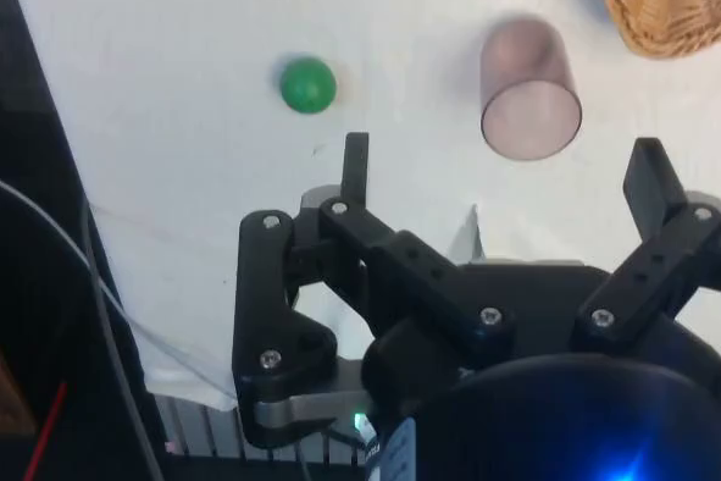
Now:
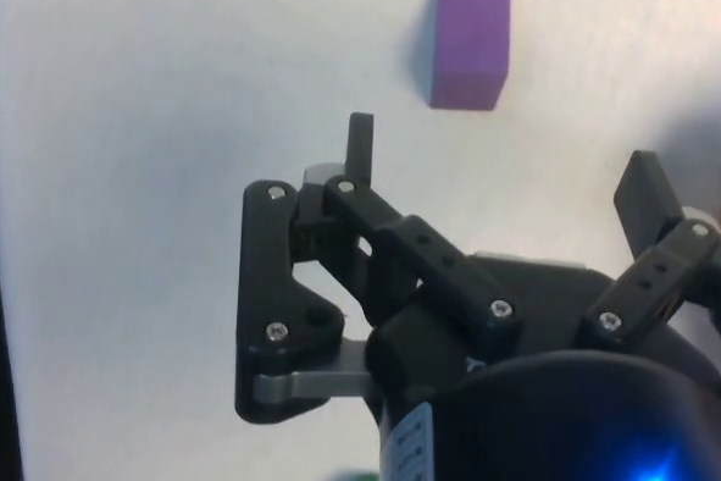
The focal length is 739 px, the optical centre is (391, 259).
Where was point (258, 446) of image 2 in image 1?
[200, 47]
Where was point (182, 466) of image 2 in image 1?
[151, 77]
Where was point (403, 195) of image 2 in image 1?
out of view
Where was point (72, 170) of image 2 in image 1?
out of view
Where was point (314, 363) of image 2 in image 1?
moved
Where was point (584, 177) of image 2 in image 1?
out of view
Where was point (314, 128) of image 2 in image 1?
out of view
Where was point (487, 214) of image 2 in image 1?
out of view
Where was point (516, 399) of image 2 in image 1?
on the gripper
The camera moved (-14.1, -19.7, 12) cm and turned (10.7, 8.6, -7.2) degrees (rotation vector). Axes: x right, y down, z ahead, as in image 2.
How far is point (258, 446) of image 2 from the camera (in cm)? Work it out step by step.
In image 1: (200, 47)
Lens distortion: small
With the camera's turn undone = (200, 47) rotated by (-10.7, -8.6, 7.2) degrees = (106, 155)
Shift in y = 155 - 446 = -291 px
Pixels from centre = 155 - 259 = -104 px
Depth = (focal length · move down - pixels from centre · move ahead) / shift = (739 · (-19.7) - (-104) · 12) / (-291) = (-14558.3 - (-1248)) / (-291) = -13310.3 / (-291) = 45.7 cm
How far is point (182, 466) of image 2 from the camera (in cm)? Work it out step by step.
In image 1: (151, 77)
Lens distortion: small
With the camera's turn undone = (151, 77) rotated by (-10.7, -8.6, 7.2) degrees = (49, 176)
Shift in y = 176 - 466 = -290 px
Pixels from centre = 176 - 259 = -83 px
Depth = (focal length · move down - pixels from centre · move ahead) / shift = (739 · (-19.7) - (-83) · 12) / (-290) = (-14558.3 - (-996)) / (-290) = -13562.3 / (-290) = 46.8 cm
